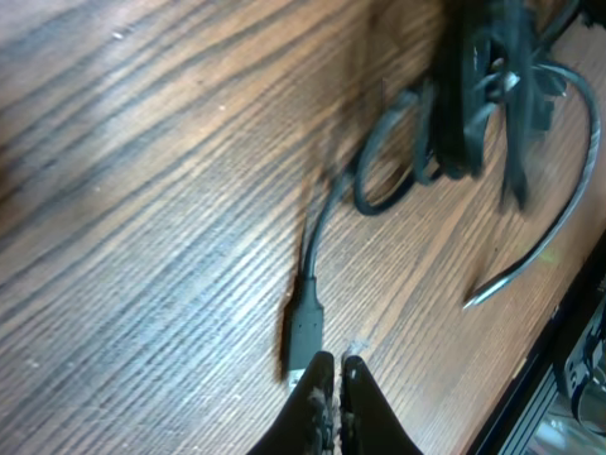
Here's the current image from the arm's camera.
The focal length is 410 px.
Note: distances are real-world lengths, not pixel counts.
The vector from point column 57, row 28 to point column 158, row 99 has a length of 2.6 centimeters.
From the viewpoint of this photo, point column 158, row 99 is 11.4 centimeters away.
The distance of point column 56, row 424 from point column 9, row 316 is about 3.6 centimeters.
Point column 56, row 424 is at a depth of 12.3 centimeters.
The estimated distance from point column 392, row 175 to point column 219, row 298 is 8.8 centimeters.
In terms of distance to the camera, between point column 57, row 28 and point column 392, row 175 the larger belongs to point column 392, row 175.
